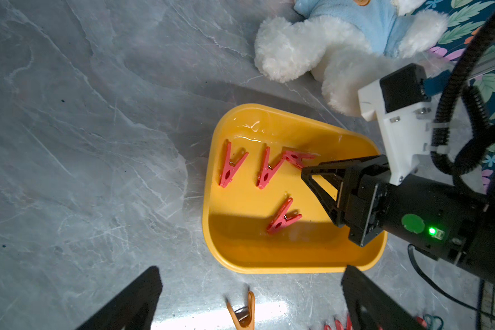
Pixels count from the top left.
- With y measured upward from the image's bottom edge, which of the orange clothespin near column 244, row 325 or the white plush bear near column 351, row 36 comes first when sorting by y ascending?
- The orange clothespin.
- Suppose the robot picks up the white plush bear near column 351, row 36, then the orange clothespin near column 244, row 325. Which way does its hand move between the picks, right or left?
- Left.
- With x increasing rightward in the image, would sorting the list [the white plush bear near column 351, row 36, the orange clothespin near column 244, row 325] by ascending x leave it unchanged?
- No.
